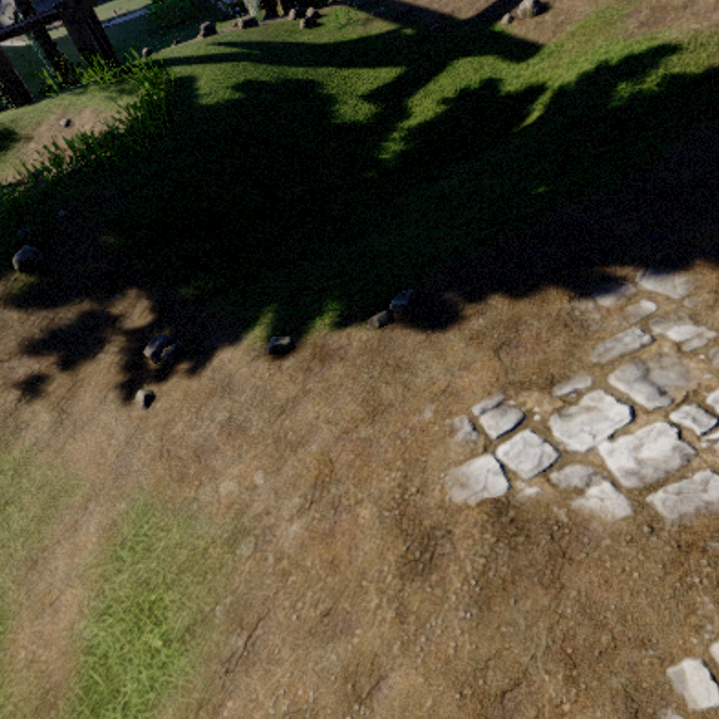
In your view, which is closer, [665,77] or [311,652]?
[311,652]

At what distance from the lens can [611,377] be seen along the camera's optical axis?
133 inches

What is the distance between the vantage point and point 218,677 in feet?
9.72

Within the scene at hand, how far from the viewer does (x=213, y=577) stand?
11.0 ft

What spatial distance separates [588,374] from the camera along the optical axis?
11.4 feet

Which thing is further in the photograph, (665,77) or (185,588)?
(665,77)

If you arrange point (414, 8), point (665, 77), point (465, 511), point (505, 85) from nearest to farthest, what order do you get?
1. point (465, 511)
2. point (665, 77)
3. point (505, 85)
4. point (414, 8)

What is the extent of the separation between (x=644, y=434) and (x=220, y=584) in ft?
7.98

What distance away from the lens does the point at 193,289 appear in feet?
19.5

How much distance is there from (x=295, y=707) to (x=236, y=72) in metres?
8.89

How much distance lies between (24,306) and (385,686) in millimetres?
5386

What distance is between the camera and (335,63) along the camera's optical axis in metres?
9.02

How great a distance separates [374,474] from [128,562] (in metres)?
1.65

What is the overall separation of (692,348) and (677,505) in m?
1.04

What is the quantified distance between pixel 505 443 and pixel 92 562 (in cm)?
272

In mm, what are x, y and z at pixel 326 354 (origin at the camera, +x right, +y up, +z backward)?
(-247, 48, -4378)

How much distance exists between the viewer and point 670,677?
2291 millimetres

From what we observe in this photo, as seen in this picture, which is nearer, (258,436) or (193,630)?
(193,630)

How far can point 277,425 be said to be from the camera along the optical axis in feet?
13.1

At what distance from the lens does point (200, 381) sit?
186 inches

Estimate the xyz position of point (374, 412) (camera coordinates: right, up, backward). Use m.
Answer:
(0.09, -0.33, -3.77)

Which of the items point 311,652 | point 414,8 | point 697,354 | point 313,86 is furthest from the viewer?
point 414,8

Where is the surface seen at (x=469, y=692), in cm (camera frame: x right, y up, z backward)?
(46, -138, -249)
